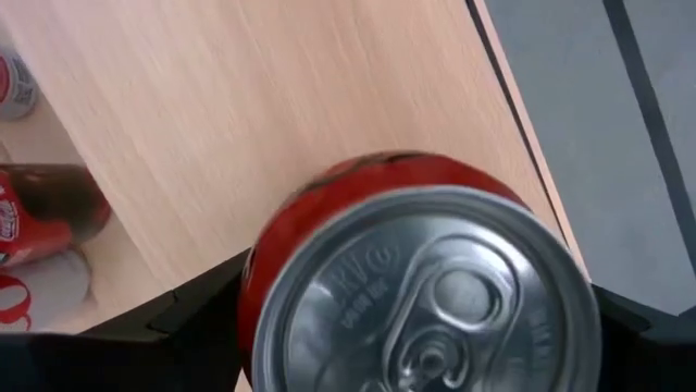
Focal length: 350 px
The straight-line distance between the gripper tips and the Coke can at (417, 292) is 1.8in.
